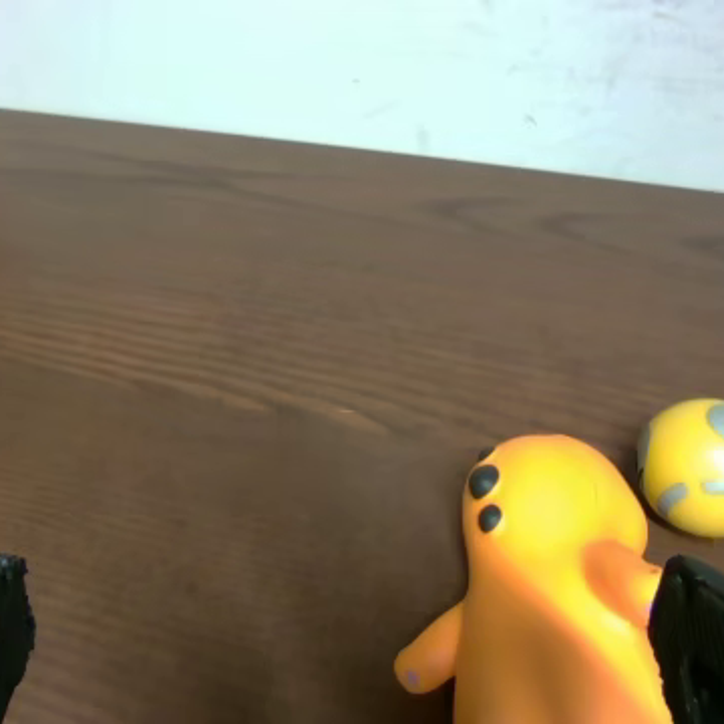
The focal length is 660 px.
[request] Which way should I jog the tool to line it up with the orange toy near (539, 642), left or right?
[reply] right
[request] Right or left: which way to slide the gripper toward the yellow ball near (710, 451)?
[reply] right
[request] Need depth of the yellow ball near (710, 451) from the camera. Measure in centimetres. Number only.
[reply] 25.4
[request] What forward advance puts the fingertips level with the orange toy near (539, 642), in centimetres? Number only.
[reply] 6.3
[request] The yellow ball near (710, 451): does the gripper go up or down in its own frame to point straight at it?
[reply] down
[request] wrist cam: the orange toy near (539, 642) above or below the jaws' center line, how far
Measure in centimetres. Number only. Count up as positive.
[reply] -8.3
